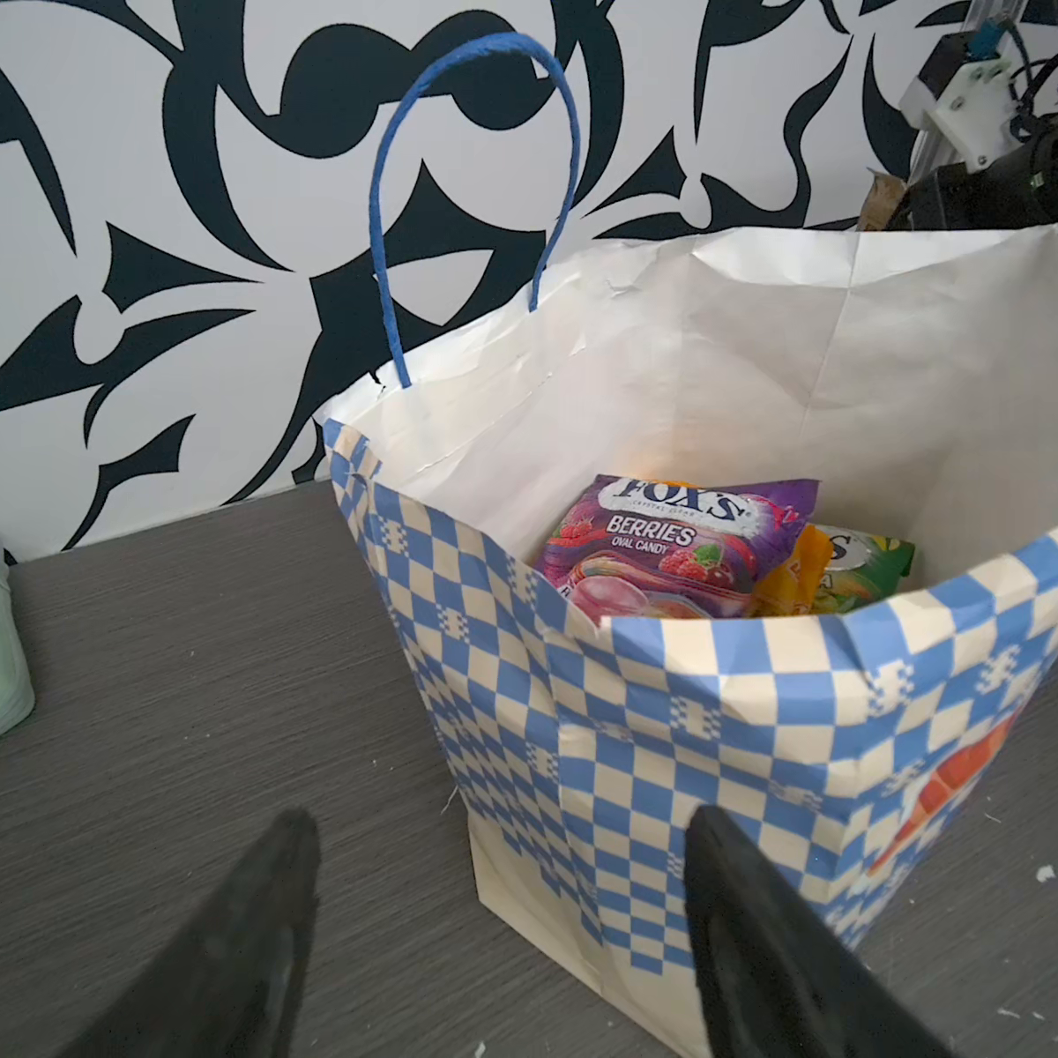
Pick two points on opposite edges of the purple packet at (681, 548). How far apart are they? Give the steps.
Physical span ~ 12.5 cm
Endpoints: (545, 546), (791, 551)
Span in the image = sqrt((791 - 545)**2 + (551 - 546)**2) = 246 px
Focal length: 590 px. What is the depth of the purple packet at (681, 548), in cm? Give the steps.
Distance = focal length * physical span / span in the image = 590 * 12.5 / 246 = 30.0 cm
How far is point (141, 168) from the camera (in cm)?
43.8
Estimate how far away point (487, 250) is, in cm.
57.0
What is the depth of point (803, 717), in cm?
11.6
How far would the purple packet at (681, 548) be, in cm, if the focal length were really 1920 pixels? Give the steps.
Distance = focal length * physical span / span in the image = 1920 * 12.5 / 246 = 97.6 cm
